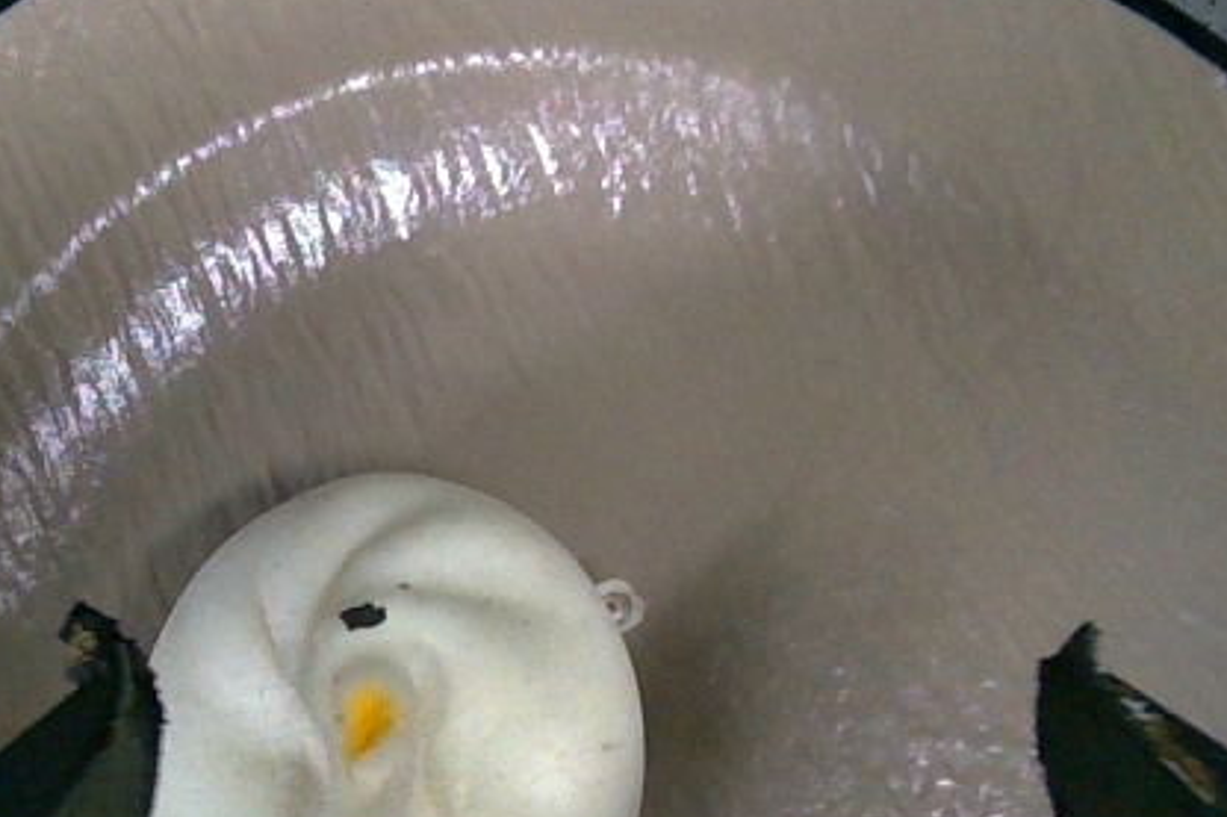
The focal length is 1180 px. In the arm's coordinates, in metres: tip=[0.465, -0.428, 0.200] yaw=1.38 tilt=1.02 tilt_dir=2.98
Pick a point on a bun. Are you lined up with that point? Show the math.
Bun: pixel (399, 803)
Spot straight below the gripper: (575, 757)
Error right in the picture ≈ -0.018 m
Error up in the picture ≈ -0.006 m
Picture right, in the arm's axes = (cos(yaw), sin(yaw)) = (cos(1.38), sin(1.38)) = (0.190, 0.982)
Picture up, in the arm's axes = (-sin(yaw), cos(yaw)) = (-0.982, 0.190)
Move = error right × picture right + error up × picture up = -0.018 × (0.190, 0.982) + (-0.006) × (-0.982, 0.190) = (0.002, -0.019) m
New position = tip + move = (0.465, -0.428) + (0.002, -0.019) = (0.467, -0.447) m
Length of the move = √(0.002² + (-0.019)²) = 0.019 m
Lined up (within 0.02 m)? 0.019 < 0.02, so yes
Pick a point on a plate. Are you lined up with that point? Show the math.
Plate: pixel (718, 252)
Spot straight below the gripper: (575, 757)
Error right in the picture ≈ 0.021 m
Error up in the picture ≈ 0.070 m
Picture right, in the arm's axes = (cos(yaw), sin(yaw)) = (cos(1.38), sin(1.38)) = (0.190, 0.982)
Picture up, in the arm's axes = (-sin(yaw), cos(yaw)) = (-0.982, 0.190)
Move = error right × picture right + error up × picture up = 0.021 × (0.190, 0.982) + 0.070 × (-0.982, 0.190) = (-0.065, 0.034) m
New position = tip + move = (0.465, -0.428) + (-0.065, 0.034) = (0.400, -0.394) m
Length of the move = √((-0.065)² + 0.034²) = 0.073 m
Lined up (within 0.02 m)? 0.073 ≥ 0.02, so no
